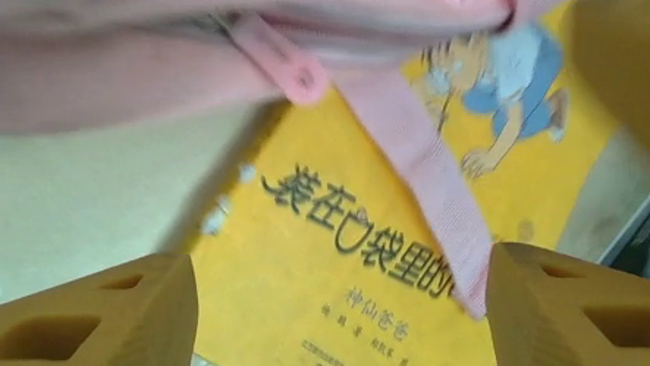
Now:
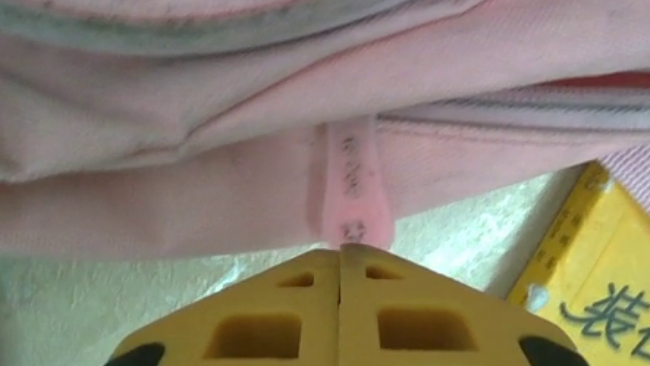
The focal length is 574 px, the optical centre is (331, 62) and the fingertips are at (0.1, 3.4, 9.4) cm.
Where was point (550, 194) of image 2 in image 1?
[251, 120]
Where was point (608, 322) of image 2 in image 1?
[292, 193]
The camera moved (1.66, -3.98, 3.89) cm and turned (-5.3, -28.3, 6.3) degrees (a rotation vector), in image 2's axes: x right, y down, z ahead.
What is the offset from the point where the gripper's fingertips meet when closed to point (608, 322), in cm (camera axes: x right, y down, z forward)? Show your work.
Match in image 1: (292, 193)
Lens distortion: small
Corrected for the turn = (292, 193) rotated by (5.3, 28.3, -6.3) degrees = (603, 134)
Shift in y = 134 − 322 = -188 px
Pixels from centre = 134 − 62 = 72 px
Depth = (focal length × move down − pixels from centre × move ahead) / shift = (574 × (-3.98) − 72 × 3.89) / (-188) = (-2284.52 − 280.08) / (-188) = -2564.6 / (-188) = 13.6 cm
Right of the camera = (x − centre x) × depth / focal length = (608 − 331) × 13.6 / 574 = 6.6 cm
Down from the camera = (y − centre y) × depth / focal length = (322 − 62) × 13.6 / 574 = 6.2 cm
Offset = (right, down, depth) − fingertips = (6.6, 6.2, 13.6) − (0.1, 3.4, 9.4) = (6.5, 2.8, 4.2) cm
Is that point where the fingertips would close? no
